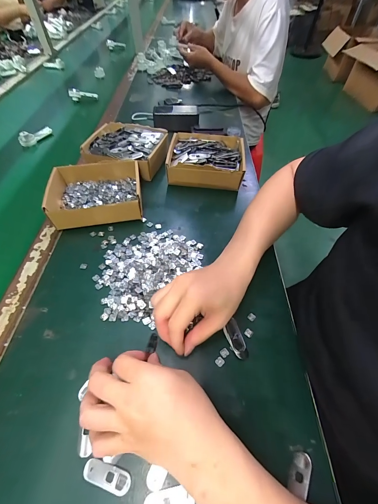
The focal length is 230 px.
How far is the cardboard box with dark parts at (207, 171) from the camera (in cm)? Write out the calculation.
Edges: (165, 161), (245, 161)
Physical span ≈ 18.9 cm
Apparent span = 245 − 165 = 80 px
Depth = focal length × physical span ÷ apparent span = 230 × 18.9 ÷ 80 = 54.3 cm
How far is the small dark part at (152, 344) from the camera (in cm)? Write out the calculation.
Edges: (155, 332), (149, 354)
Physical span ≈ 3.1 cm
Apparent span = √((155 − 149)² + (354 − 332)²) = 23 px
Depth = focal length × physical span ÷ apparent span = 230 × 3.1 ÷ 23 = 31.0 cm
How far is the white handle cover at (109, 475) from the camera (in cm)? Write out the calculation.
Edges: (84, 465), (130, 487)
Physical span ≈ 5.2 cm
Apparent span = √((130 − 84)² + (487 − 465)²) = 51 px
Depth = focal length × physical span ÷ apparent span = 230 × 5.2 ÷ 51 = 23.5 cm
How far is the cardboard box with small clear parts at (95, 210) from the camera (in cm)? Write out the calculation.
Edges: (42, 201), (141, 191)
Physical span ≈ 20.0 cm
Apparent span = √((141 − 42)² + (201 − 191)²) = 100 px
Depth = focal length × physical span ÷ apparent span = 230 × 20.0 ÷ 100 = 46.0 cm
